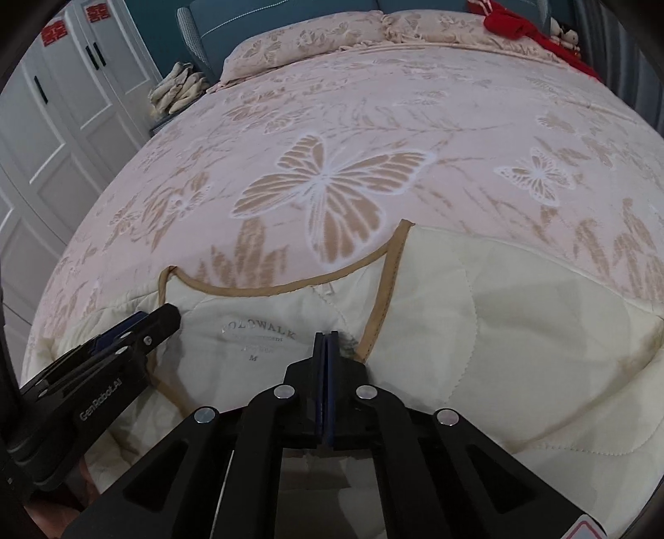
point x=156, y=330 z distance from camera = 121 mm
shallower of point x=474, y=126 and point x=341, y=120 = point x=474, y=126
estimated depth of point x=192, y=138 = 379 mm
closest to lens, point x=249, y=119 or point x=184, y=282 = point x=184, y=282
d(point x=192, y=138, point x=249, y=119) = 145 mm
